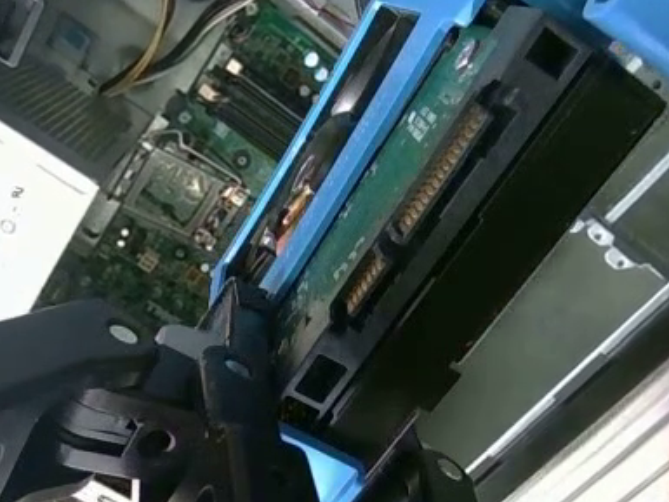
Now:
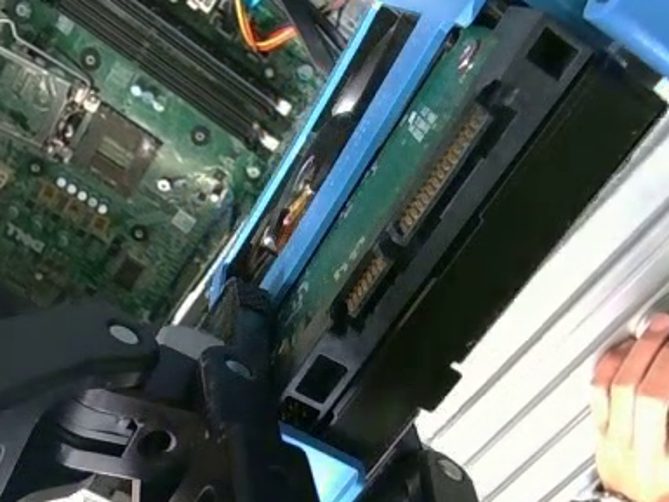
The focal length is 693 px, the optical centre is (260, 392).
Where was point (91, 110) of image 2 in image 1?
[238, 204]
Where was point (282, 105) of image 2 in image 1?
hidden
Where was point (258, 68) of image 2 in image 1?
hidden
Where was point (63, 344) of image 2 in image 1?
on the gripper
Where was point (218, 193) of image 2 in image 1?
hidden
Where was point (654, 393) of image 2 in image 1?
out of view
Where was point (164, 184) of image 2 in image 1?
hidden
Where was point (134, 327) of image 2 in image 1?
on the gripper
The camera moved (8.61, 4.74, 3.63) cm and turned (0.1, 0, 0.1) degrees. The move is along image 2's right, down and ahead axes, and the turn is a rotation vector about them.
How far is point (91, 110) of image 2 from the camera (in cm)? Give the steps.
Match in image 1: (238, 204)
Lens distortion: small
Corrected for the turn = (238, 204) rotated by (-0.1, 0, -0.1) degrees = (238, 205)
Disparity in x = 238 − 91 = 147 px
Pixels from centre = 238 − 260 = -22 px
Depth = (focal length × move right − pixels from centre × move ahead) / disparity = (693 × 8.61 − (-22) × 3.63) / 147 = (5966.73 − (-79.86)) / 147 = 6046.59 / 147 = 41.1 cm
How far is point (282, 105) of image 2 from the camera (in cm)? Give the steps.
Match in image 1: hidden, so can't triangulate
Depth by eye ≈ 38.5 cm
